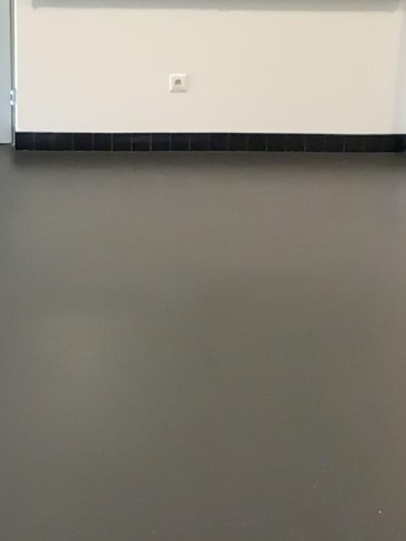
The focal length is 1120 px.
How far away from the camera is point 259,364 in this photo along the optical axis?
11.0ft

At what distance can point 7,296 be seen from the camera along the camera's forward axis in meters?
3.75

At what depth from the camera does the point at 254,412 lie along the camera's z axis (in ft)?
10.0

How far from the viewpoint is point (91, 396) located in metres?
3.10

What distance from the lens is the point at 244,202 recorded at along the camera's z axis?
487cm

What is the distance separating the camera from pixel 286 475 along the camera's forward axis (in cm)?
277
